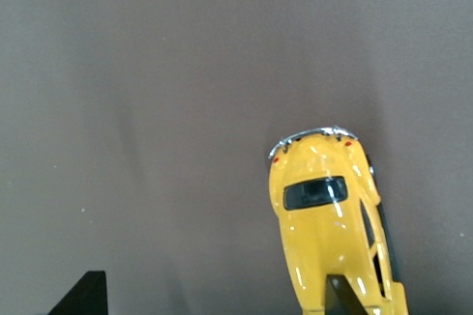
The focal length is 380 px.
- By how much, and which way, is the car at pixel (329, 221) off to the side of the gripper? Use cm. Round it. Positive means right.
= 5
